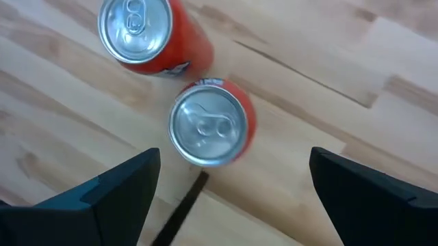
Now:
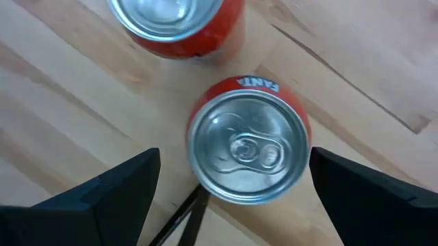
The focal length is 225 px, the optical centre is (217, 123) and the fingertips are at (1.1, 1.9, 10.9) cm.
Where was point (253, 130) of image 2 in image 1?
[210, 113]
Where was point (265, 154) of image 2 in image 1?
[221, 128]
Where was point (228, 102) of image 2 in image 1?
[190, 97]
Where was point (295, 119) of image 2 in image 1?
[236, 101]
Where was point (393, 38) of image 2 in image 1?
[329, 34]
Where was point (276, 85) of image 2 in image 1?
[221, 80]
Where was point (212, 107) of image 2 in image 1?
[180, 102]
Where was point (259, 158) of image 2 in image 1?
[217, 131]
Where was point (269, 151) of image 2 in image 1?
[223, 125]
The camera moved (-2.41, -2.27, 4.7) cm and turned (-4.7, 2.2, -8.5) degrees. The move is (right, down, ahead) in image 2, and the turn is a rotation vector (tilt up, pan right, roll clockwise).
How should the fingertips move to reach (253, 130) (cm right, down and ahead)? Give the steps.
Same point in image 1: (210, 113)
Lens distortion: small
With the camera's turn undone = (210, 113) rotated by (4.7, -2.2, 8.5) degrees = (204, 93)
Shift in x = 204 - 253 = -49 px
Pixels from centre = 204 - 217 = -13 px
Depth = (focal length · move right - pixels from centre · move ahead) / shift = (225 · (-2.41) - (-13) · 4.7) / (-49) = (-542.25 - (-61.1)) / (-49) = -481.15 / (-49) = 9.8 cm
Right of the camera = (x - centre x) · depth / focal length = (253 - 217) · 9.8 / 225 = 1.6 cm
Down from the camera = (y - centre y) · depth / focal length = (130 - 123) · 9.8 / 225 = 0.3 cm
From the fingertips = (right, down, depth) - fingertips = (1.6, 0.3, 9.8) - (1.1, 1.9, 10.9) = (0.5, -1.6, -1.1) cm
Between the fingers? no
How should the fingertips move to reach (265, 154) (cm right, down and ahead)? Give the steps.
Same point in image 1: (221, 128)
Lens distortion: small
With the camera's turn undone = (221, 128) rotated by (4.7, -2.2, 8.5) degrees = (213, 109)
Shift in x = 213 - 265 = -52 px
Pixels from centre = 213 - 217 = -4 px
Depth = (focal length · move right - pixels from centre · move ahead) / shift = (225 · (-2.41) - (-4) · 4.7) / (-52) = (-542.25 - (-18.8)) / (-52) = -523.45 / (-52) = 10.1 cm
Right of the camera = (x - centre x) · depth / focal length = (265 - 217) · 10.1 / 225 = 2.2 cm
Down from the camera = (y - centre y) · depth / focal length = (154 - 123) · 10.1 / 225 = 1.4 cm
From the fingertips = (right, down, depth) - fingertips = (2.2, 1.4, 10.1) - (1.1, 1.9, 10.9) = (1.1, -0.5, -0.8) cm
Between the fingers? yes
